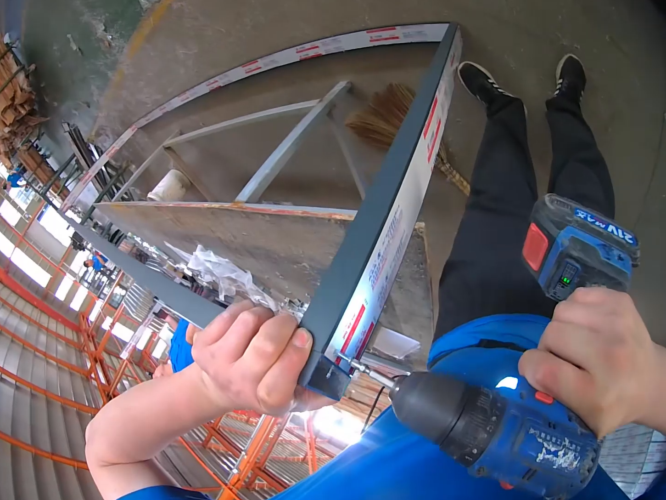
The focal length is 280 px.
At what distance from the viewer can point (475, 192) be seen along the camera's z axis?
0.614 m

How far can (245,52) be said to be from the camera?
1.058m

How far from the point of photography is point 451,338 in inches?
16.74

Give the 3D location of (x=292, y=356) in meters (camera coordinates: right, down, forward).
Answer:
(-0.024, 0.064, 0.161)

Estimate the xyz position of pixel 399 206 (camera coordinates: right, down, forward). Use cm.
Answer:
(6.0, -3.9, 24.7)

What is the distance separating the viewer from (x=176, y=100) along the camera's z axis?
149.2cm

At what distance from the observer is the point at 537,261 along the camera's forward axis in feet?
0.660

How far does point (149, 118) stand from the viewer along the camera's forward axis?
1.826 metres

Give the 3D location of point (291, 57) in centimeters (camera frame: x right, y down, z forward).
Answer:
(-16.0, -81.8, 98.4)

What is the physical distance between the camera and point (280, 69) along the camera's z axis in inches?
43.72

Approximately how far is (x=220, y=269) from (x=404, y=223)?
995mm

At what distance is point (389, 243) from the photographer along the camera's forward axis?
24.1cm

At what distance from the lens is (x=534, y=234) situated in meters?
0.197

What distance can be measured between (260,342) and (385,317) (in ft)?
2.309
